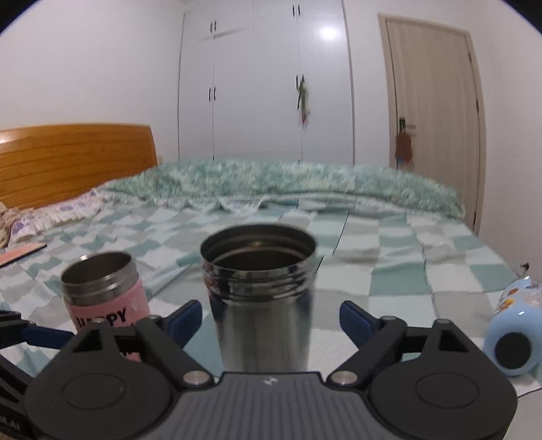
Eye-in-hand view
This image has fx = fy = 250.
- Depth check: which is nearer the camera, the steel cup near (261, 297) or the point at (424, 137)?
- The steel cup near (261, 297)
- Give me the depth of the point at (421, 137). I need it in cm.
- Around 166.5 centimetres
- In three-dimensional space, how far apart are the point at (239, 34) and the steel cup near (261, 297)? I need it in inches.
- Around 105.1 inches
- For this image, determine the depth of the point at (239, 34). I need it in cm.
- Around 179.3 centimetres
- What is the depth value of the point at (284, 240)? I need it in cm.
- Around 15.1 centimetres
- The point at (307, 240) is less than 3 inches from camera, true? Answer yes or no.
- No
